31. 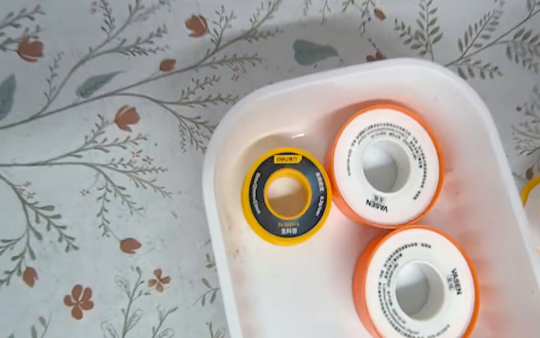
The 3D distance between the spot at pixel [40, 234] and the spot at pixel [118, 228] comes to 44 mm.
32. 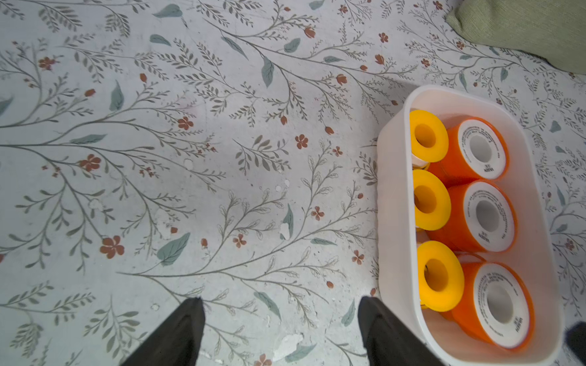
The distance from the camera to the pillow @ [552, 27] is 326 mm.
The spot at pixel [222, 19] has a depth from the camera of 267 mm.
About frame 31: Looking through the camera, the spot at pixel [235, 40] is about 306 mm away.
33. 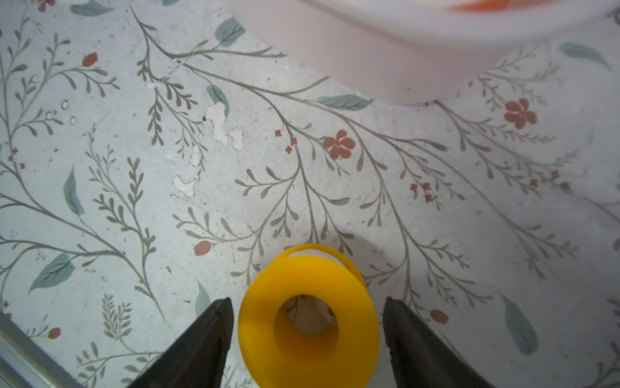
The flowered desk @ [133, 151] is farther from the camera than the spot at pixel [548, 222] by 26 mm.
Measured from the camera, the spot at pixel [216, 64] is 128 mm away.
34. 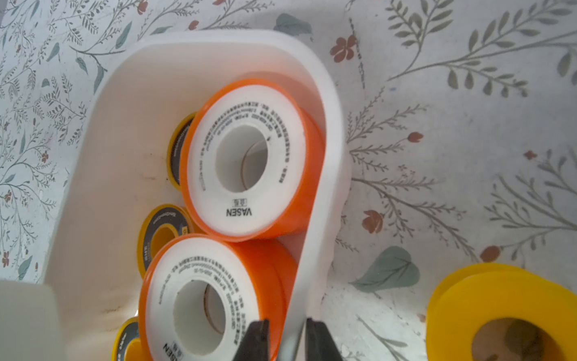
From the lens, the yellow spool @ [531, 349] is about 113 mm away.
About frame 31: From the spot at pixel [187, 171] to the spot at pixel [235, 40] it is 87 mm.
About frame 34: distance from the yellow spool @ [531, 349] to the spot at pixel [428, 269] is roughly 46 mm
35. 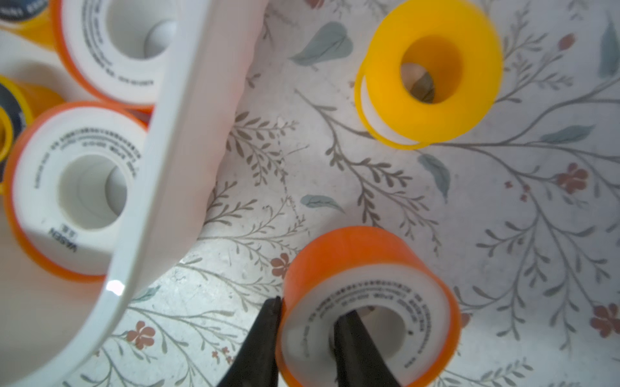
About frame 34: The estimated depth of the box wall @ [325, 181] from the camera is 97 mm.
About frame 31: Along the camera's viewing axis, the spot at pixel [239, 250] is 281 mm out.
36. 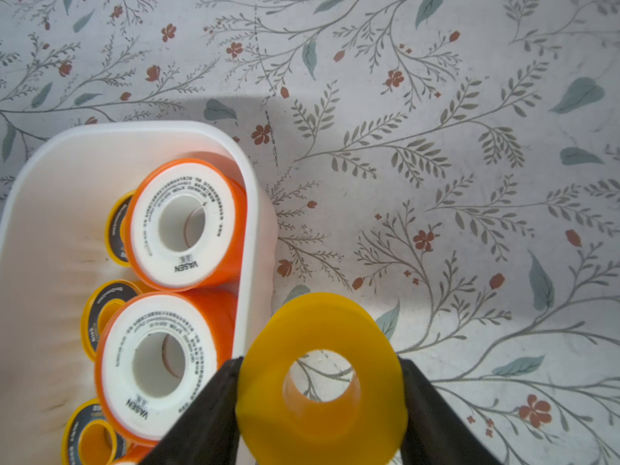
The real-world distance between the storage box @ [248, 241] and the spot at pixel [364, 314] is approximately 71 mm.
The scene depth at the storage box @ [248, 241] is 134 mm.
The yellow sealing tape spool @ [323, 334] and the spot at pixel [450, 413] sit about 40 mm from each other.
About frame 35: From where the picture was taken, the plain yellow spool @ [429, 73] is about 116 mm away.
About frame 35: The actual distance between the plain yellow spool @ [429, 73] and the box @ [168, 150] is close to 128 mm.
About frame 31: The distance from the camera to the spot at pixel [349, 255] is 288 mm.
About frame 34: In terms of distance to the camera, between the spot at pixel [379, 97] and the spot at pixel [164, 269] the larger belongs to the spot at pixel [379, 97].
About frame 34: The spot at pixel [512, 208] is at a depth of 123 mm.
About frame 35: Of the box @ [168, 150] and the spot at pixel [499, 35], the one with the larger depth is the spot at pixel [499, 35].
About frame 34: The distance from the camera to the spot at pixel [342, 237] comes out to 154 mm.
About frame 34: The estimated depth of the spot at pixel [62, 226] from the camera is 159 mm.
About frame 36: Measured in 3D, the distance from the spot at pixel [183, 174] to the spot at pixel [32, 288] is 134 mm.
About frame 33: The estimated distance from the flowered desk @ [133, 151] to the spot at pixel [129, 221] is 39 mm.
